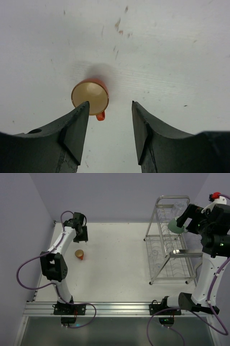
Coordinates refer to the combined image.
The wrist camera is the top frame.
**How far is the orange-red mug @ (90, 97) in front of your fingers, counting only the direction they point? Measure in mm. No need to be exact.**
around 91 mm

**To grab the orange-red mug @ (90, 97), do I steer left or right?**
left

